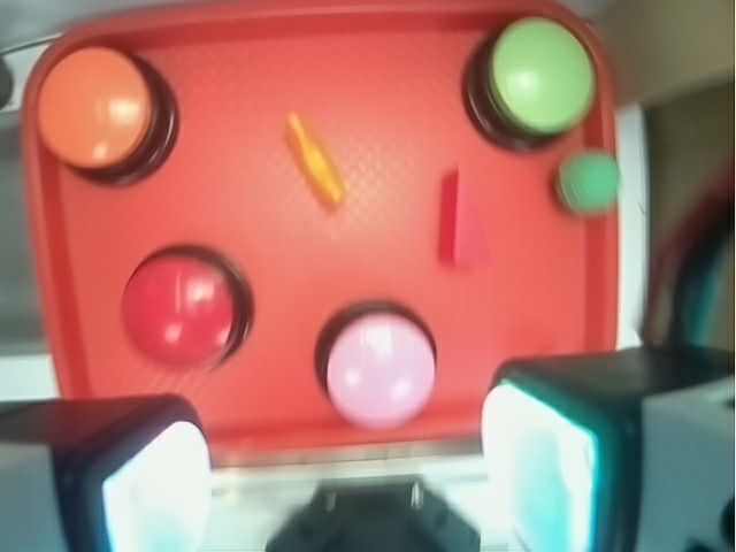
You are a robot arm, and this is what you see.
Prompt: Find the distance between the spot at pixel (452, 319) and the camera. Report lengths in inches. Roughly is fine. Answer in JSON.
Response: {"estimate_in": 10}

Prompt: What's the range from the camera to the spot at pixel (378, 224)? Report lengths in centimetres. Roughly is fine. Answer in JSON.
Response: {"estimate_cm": 26}

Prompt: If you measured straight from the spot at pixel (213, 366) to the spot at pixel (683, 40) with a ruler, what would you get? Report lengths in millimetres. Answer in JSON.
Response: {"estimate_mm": 336}

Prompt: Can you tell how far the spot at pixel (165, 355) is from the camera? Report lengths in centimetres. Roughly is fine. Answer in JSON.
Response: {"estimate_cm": 22}

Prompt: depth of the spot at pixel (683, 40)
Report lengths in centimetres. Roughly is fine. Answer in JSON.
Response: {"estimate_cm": 18}

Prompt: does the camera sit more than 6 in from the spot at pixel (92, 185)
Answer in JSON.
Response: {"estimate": true}

